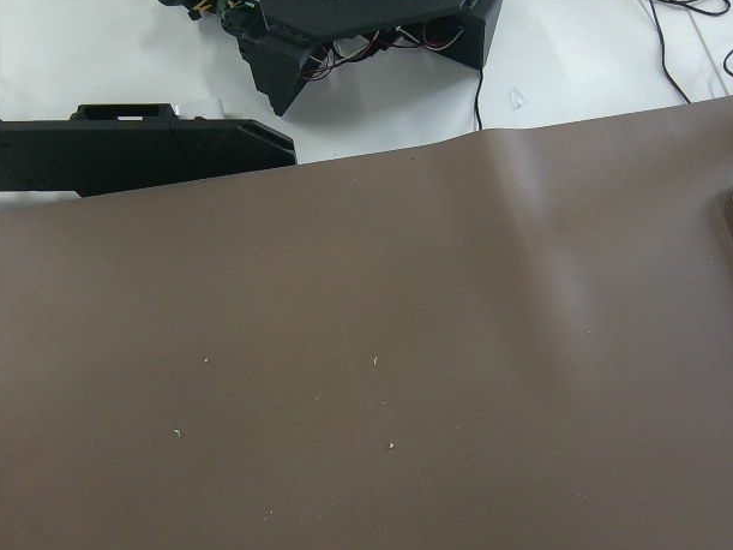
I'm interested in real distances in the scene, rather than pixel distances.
Q1. Distance from the spot at [379, 458] to the spot at [383, 267]? No need to be exact.
A1. 17 centimetres

Q2. Distance from the spot at [598, 175] to the spot at [491, 328]? No need to be exact.
A2. 19 centimetres

Q3. Distance from the spot at [28, 136] to the spot at [246, 344]? No need to be exact.
A3. 28 centimetres

Q4. Depth comparison between the spot at [563, 35] and the spot at [246, 344]: which is farther?
A4. the spot at [563, 35]

Q5. What's the camera depth reading for the spot at [598, 175]? No need to be exact.
A5. 55 centimetres

Q6. Less than 100 centimetres from the camera: is that where the spot at [383, 267] is?
A6. yes

Q7. The spot at [491, 328] — depth? No need to be exact.
A7. 50 centimetres

Q8. From this vantage point, how far off is the spot at [379, 458]? No need to be exact.
A8. 46 centimetres

